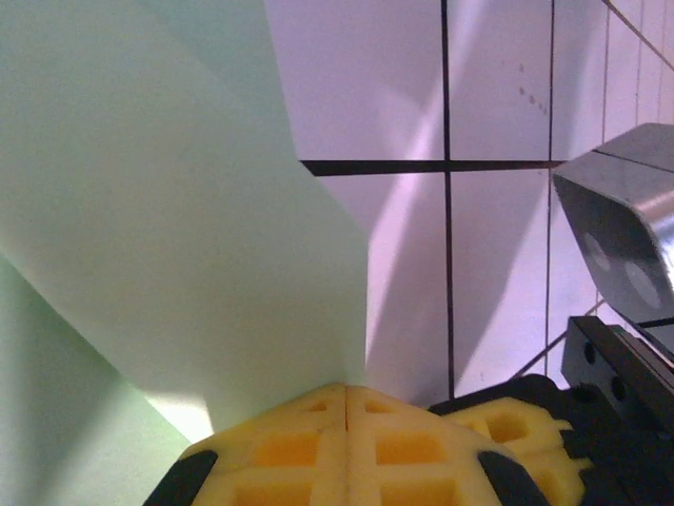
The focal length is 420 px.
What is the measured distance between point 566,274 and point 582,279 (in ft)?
0.115

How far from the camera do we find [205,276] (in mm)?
70

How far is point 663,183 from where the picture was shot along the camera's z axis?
0.232ft

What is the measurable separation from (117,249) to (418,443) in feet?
0.193

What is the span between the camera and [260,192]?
7.5 centimetres

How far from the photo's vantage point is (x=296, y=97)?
0.096 meters

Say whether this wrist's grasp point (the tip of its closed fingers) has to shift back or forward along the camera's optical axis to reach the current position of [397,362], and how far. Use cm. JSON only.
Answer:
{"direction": "forward", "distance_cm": 3.8}

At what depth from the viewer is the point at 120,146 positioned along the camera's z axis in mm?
61

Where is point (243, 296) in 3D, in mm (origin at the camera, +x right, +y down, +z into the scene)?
(-16, 7, 74)

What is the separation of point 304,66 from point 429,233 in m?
0.067

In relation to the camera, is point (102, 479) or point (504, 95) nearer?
point (102, 479)

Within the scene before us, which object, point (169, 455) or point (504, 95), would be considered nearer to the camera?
point (169, 455)

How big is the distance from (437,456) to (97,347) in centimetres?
5.8

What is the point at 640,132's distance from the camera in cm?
9.0

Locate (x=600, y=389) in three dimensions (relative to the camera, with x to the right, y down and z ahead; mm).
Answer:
(78, 39, 120)

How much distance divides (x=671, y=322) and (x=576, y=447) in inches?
1.46

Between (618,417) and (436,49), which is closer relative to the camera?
(618,417)

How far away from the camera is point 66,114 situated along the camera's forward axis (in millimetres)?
58

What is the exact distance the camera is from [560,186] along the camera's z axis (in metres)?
0.096

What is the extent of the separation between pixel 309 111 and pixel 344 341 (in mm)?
54

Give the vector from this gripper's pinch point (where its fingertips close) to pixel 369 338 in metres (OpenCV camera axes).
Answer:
(0.008, -0.010, 0.027)

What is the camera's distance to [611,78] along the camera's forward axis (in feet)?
0.923

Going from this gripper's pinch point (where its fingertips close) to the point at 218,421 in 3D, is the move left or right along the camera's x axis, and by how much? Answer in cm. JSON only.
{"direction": "left", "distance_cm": 2.3}

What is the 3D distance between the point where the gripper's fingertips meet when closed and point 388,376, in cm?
3.8

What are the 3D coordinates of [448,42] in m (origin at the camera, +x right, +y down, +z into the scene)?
(0.038, -0.071, 0.138)

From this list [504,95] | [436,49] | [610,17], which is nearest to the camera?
[436,49]

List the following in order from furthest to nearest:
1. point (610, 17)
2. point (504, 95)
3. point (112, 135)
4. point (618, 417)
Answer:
point (610, 17), point (504, 95), point (618, 417), point (112, 135)
